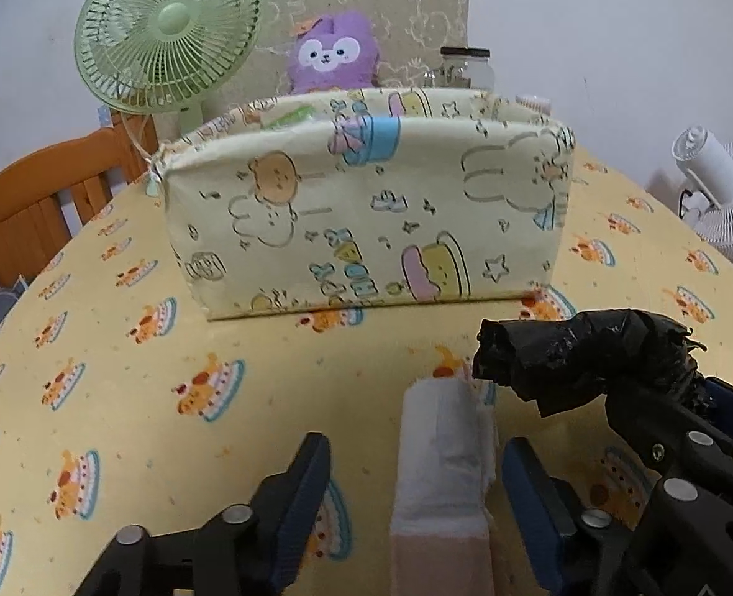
How far away does the spot at pixel 374,94 sit from the point where this was shot (centimeters)? Round it. Answer: 27 cm
From this vantage point, how far off is the spot at pixel 187,227 (centimeters)? Round it. Answer: 17 cm
For this image, determine the depth of the spot at pixel 210,240. [centimeters] Round it. Answer: 17 cm
Compute the depth of the spot at pixel 717,168 in camera coordinates. [centimeters] Round it. Answer: 43 cm
Does the spot at pixel 254,169 appear deeper in the image than the spot at pixel 671,472? True or false? Answer: true
Work out how far the spot at pixel 584,426 is from the camera's viewpoint. [centimeters] Round it. Answer: 13 cm
Checking: how far is the spot at pixel 717,168 from the spot at pixel 584,426 (centimeters)? Round it. Answer: 67 cm
Can you estimate how far the spot at pixel 187,227 is from the spot at pixel 254,169 (centimeters)? Round it. Answer: 4 cm
